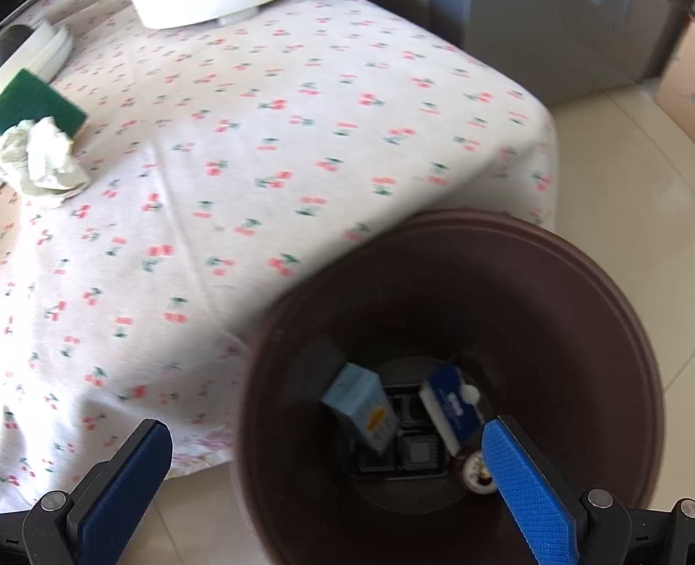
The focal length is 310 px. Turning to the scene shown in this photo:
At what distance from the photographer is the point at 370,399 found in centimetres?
29.8

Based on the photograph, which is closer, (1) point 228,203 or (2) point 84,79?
(1) point 228,203

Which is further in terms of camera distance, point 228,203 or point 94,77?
point 94,77

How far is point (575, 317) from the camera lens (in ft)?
0.701

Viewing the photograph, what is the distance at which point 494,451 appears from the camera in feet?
0.319

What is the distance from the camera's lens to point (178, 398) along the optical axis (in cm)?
19.4

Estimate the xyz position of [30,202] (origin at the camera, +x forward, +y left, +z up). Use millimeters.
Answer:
(197, 250, 70)

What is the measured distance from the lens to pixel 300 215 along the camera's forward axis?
0.176 m

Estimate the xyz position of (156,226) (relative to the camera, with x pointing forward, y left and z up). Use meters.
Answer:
(0.180, 0.107, 0.033)

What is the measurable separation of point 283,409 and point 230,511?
11.95 inches

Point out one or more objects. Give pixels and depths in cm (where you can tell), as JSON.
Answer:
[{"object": "dark brown trash bin", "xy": [596, 290], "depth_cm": 18.5}, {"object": "dark blue carton", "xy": [453, 401]}, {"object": "light blue carton", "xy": [361, 406]}]

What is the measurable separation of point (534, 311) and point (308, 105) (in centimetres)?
21.9

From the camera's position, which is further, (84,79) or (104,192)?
(84,79)

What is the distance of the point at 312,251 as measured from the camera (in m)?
0.171

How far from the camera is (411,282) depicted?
0.247 metres

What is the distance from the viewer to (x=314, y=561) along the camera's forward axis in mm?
163

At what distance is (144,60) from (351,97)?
24.7 centimetres

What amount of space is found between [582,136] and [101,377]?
786 millimetres
